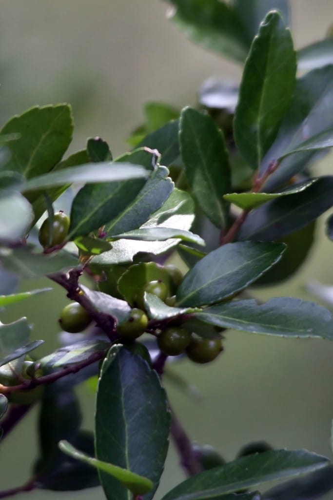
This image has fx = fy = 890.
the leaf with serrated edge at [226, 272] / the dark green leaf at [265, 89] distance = 4.4 cm
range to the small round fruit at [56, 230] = 15.3 cm
